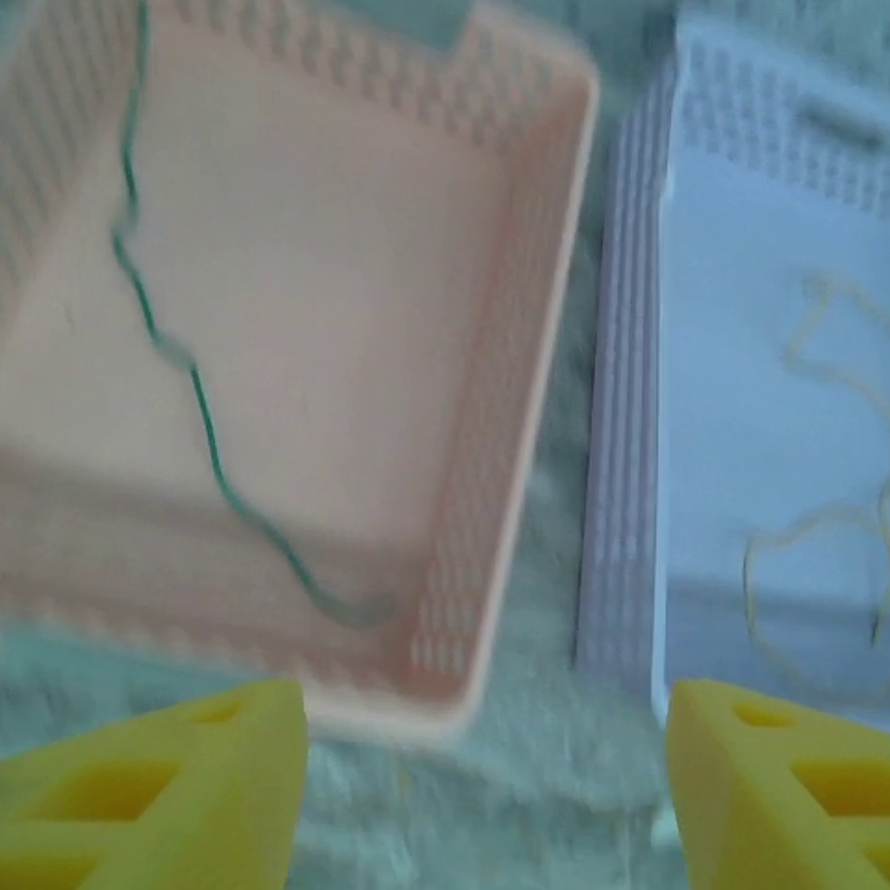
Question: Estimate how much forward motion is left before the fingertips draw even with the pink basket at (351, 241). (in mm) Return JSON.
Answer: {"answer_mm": 289}

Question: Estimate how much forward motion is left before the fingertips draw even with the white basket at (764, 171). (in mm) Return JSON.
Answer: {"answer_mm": 405}

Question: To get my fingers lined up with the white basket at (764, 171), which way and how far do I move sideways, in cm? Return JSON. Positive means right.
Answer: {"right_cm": 17}

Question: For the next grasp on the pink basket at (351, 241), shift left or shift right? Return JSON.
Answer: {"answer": "left"}

